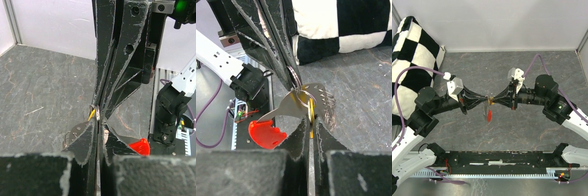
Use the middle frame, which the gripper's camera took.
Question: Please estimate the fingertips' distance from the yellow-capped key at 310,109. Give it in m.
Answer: About 0.016 m straight-line.

